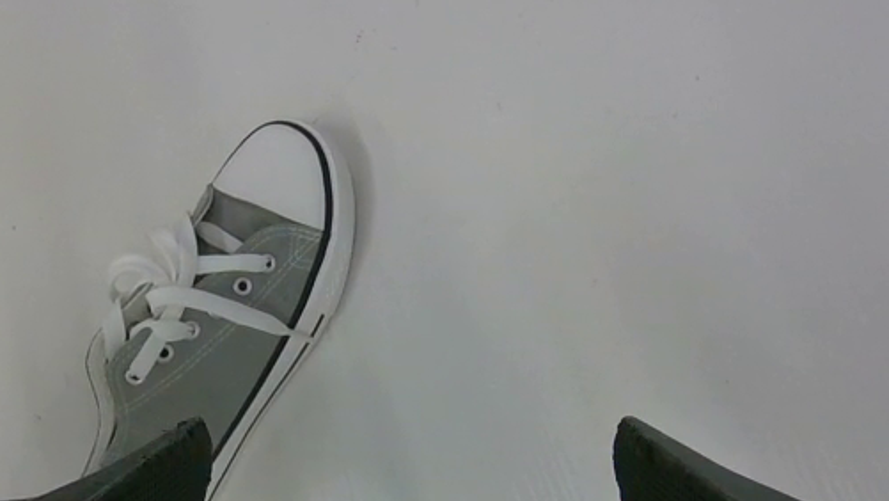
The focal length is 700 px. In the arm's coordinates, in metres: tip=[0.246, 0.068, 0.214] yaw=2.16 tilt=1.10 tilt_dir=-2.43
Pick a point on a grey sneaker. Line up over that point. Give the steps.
Grey sneaker: pixel (210, 327)
Where the gripper would land: (509, 470)
Offset right in the image ~ -0.132 m
Offset up in the image ~ 0.067 m
Image right, in the arm's axes = (cos(yaw), sin(yaw)) = (cos(2.16), sin(2.16)) = (-0.556, 0.831)
Image up, in the arm's axes = (-sin(yaw), cos(yaw)) = (-0.831, -0.556)
Move = offset right * image right + offset up * image up = -0.132 * (-0.556, 0.831) + 0.067 * (-0.831, -0.556) = (0.018, -0.147) m
New position = tip + move = (0.246, 0.068) + (0.018, -0.147) = (0.264, -0.079) m
Length of the move = sqrt(0.018**2 + (-0.147)**2) = 0.148 m
Lined up to begin with (within 0.02 m)? 0.148 >= 0.02, so no
